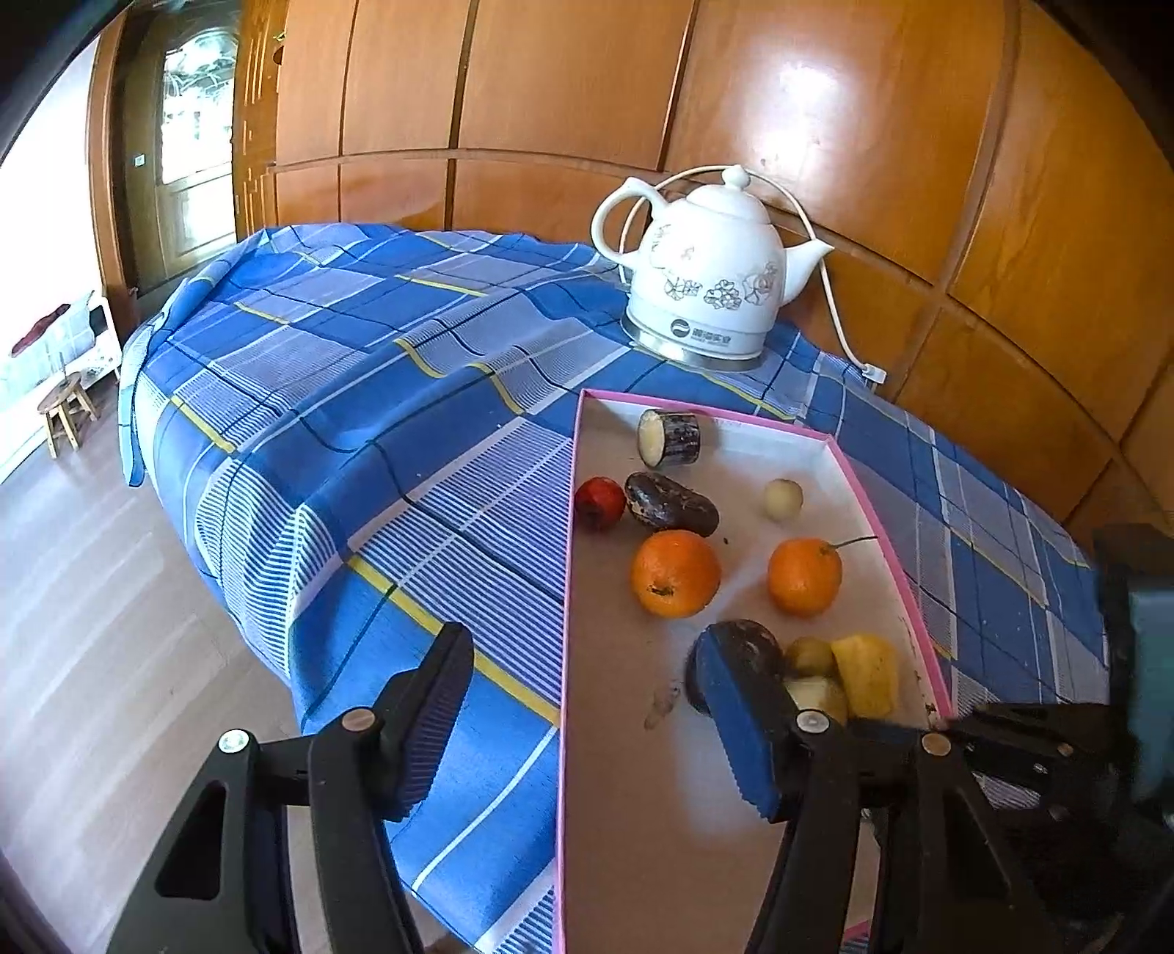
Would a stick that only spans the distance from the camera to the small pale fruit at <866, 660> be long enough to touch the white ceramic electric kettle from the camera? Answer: no
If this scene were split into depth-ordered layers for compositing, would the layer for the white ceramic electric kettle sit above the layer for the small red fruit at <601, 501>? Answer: no
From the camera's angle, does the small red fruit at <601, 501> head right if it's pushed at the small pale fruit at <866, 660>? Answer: yes
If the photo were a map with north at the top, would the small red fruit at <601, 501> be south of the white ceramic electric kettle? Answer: yes
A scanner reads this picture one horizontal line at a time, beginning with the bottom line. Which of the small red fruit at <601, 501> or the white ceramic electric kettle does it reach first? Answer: the small red fruit
